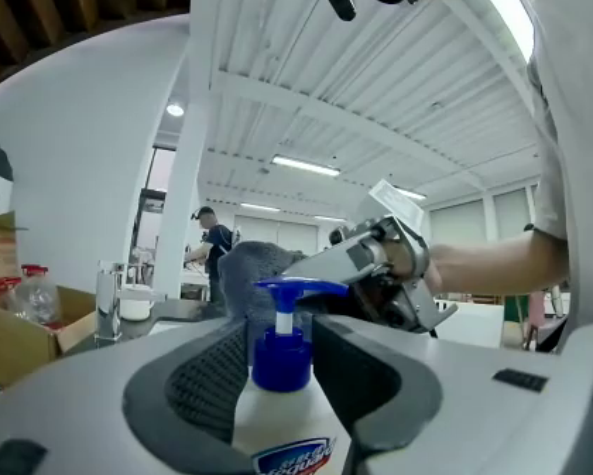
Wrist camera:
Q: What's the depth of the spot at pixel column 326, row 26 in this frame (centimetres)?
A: ~121.3 cm
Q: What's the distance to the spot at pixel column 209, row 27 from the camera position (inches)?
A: ~39.9 in
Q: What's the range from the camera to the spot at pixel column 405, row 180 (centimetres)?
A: ~398.3 cm
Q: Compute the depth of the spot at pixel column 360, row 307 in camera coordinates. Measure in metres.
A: ~0.204 m
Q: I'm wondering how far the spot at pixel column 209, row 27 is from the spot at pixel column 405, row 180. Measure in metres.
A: ~4.134 m
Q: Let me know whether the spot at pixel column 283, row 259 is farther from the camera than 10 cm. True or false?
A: true
